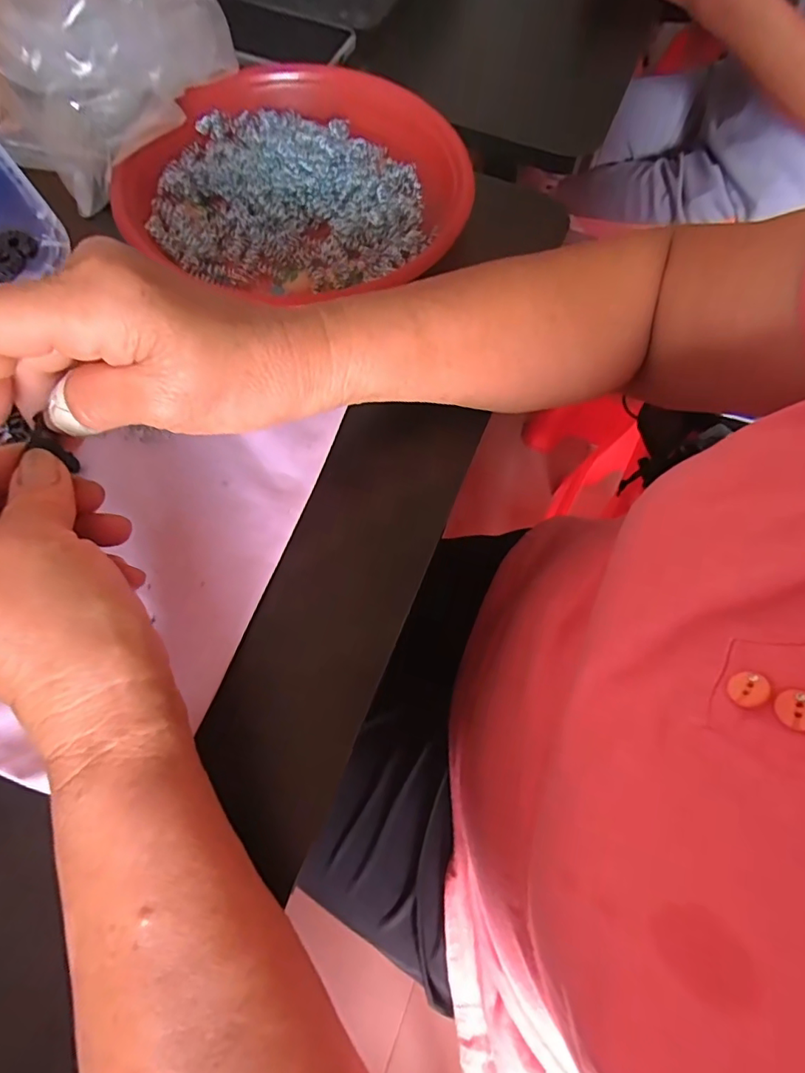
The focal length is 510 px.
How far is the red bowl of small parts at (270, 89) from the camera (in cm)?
36.0
